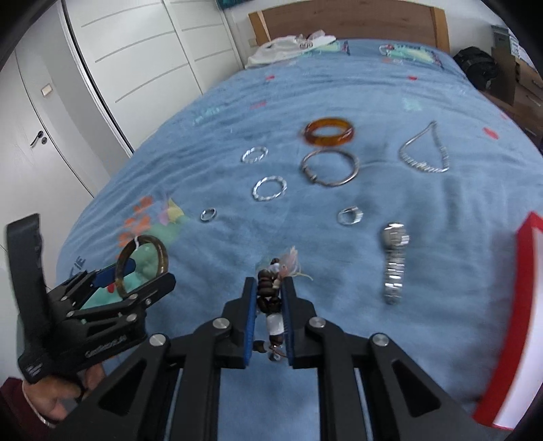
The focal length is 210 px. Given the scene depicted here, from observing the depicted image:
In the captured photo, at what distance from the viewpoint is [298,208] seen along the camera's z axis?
21.1 centimetres

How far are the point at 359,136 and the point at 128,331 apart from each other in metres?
0.334

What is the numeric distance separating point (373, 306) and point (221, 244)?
154mm

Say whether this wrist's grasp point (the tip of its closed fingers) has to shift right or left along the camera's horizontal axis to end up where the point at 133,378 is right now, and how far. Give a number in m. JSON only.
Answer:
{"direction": "left", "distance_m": 0.048}

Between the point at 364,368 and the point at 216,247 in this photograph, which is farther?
the point at 216,247

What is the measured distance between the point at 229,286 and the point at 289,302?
0.326 feet

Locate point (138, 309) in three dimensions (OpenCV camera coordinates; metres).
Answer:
(-0.092, 0.057, 0.119)

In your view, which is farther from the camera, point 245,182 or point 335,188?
point 245,182

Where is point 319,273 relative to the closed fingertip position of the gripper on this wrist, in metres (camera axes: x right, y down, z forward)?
(0.040, 0.000, 0.033)

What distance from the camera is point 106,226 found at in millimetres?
335

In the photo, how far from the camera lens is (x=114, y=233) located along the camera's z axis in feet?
1.000

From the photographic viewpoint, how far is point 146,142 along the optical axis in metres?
0.596

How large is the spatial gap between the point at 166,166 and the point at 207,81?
4.405 feet

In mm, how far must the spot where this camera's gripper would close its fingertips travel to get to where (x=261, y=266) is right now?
55

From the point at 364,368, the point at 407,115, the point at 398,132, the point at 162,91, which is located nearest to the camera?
the point at 364,368

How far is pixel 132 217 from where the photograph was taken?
0.310 metres

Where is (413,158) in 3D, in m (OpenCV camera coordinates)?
(0.182, -0.087, 0.204)

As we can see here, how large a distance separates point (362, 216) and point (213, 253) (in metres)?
0.151

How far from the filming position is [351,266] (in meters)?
0.157

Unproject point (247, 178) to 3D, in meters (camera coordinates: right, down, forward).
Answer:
(-0.028, -0.064, 0.264)

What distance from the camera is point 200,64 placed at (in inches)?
44.25

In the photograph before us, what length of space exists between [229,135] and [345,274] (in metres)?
0.327

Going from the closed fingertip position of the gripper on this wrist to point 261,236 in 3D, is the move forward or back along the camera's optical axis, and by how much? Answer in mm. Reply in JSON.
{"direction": "forward", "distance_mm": 74}

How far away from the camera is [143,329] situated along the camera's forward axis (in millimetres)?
108

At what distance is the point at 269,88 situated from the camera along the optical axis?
526 millimetres

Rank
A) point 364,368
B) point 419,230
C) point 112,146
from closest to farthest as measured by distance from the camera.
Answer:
point 364,368 → point 419,230 → point 112,146

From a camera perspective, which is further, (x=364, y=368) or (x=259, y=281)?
(x=259, y=281)
